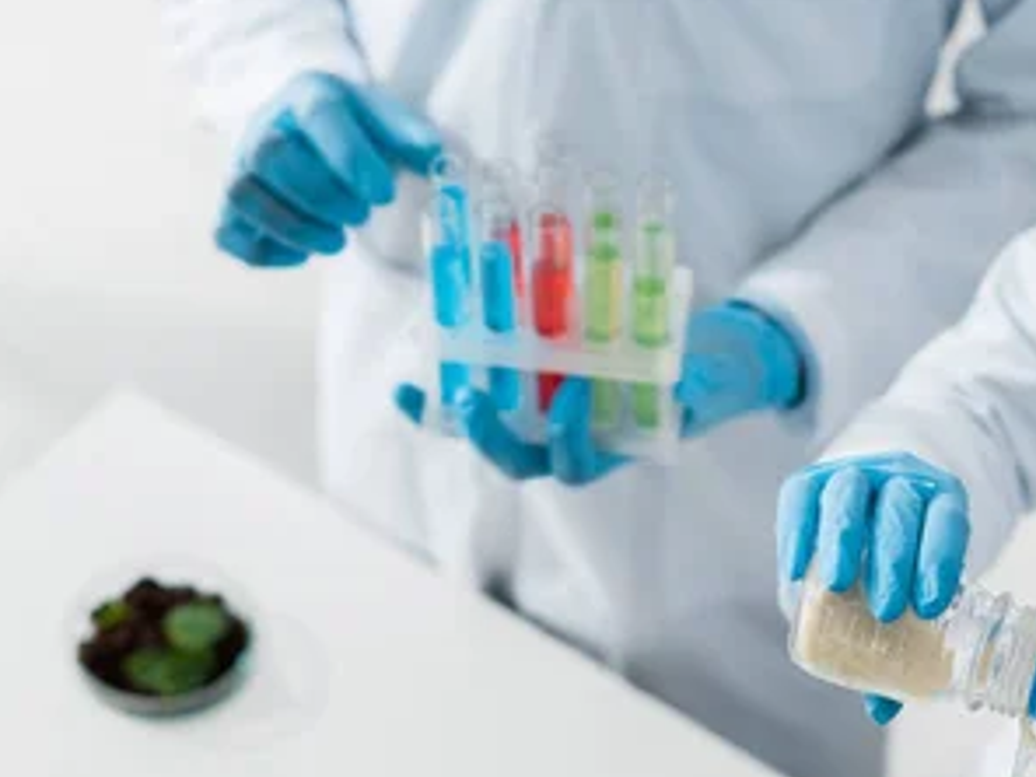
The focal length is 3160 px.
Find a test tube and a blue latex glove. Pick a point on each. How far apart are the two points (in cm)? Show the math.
Test tube: pixel (603, 285), depth ≈ 154.0 cm
Blue latex glove: pixel (705, 397), depth ≈ 156.6 cm
Difference across the image ≈ 7.3 cm
Depth difference = 156.6 − 154.0 = 2.6 cm
Straight-line distance = √(difference across the image² + depth difference²) = √(7.3² + 2.6²) = 7.7 cm
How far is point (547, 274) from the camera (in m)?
1.544
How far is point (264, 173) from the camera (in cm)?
159.8
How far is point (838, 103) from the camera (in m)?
1.595
